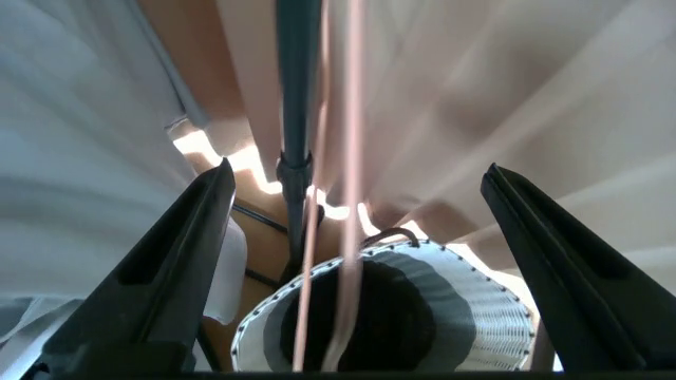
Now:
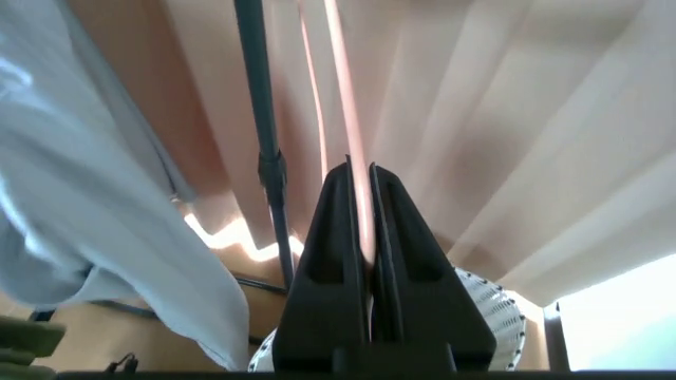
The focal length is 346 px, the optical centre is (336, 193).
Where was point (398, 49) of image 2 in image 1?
[500, 9]
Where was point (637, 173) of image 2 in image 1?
out of view
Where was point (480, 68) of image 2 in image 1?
[604, 58]
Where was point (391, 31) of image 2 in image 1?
out of view
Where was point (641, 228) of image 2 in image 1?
out of view
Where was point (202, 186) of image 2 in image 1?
[215, 110]
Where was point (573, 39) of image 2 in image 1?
out of view
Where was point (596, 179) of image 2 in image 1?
out of view
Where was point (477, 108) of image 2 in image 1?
[573, 104]
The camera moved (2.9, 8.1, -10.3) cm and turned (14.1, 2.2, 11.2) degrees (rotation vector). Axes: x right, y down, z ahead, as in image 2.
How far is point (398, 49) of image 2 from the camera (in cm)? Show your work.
Match in image 1: (500, 9)
Lens distortion: small
With the camera's turn undone = (500, 9) rotated by (-14.1, -2.2, -11.2) degrees = (442, 86)
Disparity in x = 442 - 398 = 44 px
Pixels from centre = 442 - 336 = 106 px
Depth = (focal length * move right - pixels from centre * move ahead) / disparity = (346 * 2.9 - 106 * (-10.3)) / 44 = (1003.4 - (-1091.8)) / 44 = 2095.2 / 44 = 47.6 cm
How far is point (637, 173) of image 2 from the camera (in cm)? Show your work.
Match in image 1: out of view, so can't triangulate
Estimated depth: about 59.7 cm
